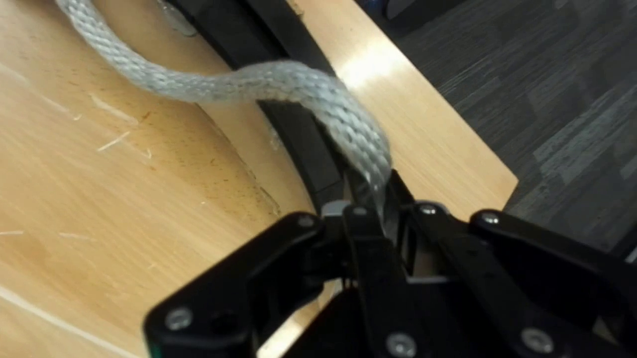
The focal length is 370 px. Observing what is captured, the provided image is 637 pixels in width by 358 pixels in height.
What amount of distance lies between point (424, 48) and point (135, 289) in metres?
1.402

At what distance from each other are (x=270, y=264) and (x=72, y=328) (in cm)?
28.9

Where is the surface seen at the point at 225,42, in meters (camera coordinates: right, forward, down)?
(-0.069, 0.264, -0.100)

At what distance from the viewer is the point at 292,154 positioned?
0.977ft

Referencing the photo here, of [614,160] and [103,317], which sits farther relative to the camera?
[614,160]

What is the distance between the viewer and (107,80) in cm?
30.0

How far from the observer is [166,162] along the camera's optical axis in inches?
12.56

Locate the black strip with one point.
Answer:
(296, 124)

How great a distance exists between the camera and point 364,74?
0.390 m

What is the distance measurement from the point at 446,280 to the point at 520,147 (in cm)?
176.5

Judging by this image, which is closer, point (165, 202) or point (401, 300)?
point (401, 300)

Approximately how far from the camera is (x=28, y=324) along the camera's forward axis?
11.21 inches

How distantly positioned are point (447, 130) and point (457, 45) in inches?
49.02

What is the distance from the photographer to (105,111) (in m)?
0.300

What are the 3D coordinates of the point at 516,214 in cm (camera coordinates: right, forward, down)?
(87.1, 162.0, 14.7)

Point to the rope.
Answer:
(199,87)

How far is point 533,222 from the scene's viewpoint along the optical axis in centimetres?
165.5

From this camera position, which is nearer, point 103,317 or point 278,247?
point 278,247

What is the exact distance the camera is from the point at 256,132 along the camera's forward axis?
0.293 metres
